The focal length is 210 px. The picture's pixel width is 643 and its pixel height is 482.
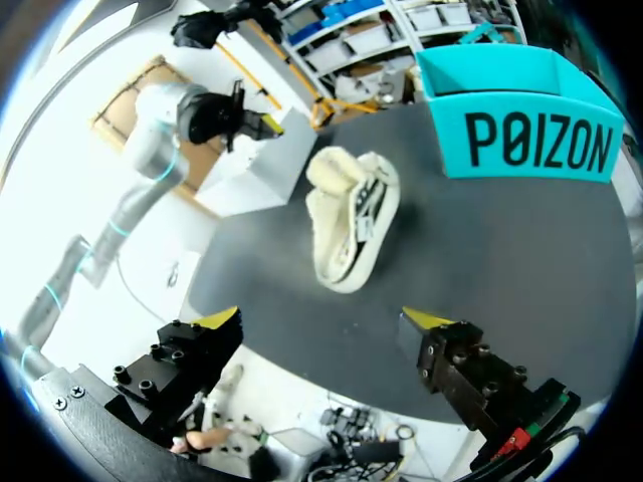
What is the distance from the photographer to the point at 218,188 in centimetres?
56.5

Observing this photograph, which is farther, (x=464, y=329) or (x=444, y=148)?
(x=444, y=148)

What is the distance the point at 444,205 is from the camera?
29.7 cm

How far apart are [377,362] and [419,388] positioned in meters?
0.072

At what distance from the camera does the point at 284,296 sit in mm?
397

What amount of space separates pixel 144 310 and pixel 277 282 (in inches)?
54.93

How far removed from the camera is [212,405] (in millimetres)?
1195

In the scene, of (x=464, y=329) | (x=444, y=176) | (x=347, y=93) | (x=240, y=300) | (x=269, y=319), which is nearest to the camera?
(x=464, y=329)

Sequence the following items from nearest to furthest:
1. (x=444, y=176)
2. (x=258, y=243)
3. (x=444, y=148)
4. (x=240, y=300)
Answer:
(x=444, y=148) → (x=444, y=176) → (x=240, y=300) → (x=258, y=243)

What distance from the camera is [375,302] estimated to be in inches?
11.50

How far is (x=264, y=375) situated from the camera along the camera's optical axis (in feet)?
3.834

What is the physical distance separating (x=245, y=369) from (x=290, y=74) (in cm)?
281.5

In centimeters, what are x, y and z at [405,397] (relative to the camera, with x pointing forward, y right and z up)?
(19.8, 10.7, -20.2)

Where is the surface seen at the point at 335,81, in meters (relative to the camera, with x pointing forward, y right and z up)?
(2.144, 0.178, 1.960)

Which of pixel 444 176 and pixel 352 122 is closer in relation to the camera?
pixel 444 176

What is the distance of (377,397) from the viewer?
0.217 metres

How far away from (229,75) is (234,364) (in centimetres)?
263.1

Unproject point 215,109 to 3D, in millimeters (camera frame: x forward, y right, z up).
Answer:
(256, -163, 198)

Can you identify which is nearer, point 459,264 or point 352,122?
point 459,264

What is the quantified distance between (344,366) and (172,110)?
0.508 m

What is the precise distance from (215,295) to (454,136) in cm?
66.4

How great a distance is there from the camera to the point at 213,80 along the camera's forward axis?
55.70 inches

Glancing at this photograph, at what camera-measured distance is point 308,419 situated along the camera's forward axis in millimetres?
805
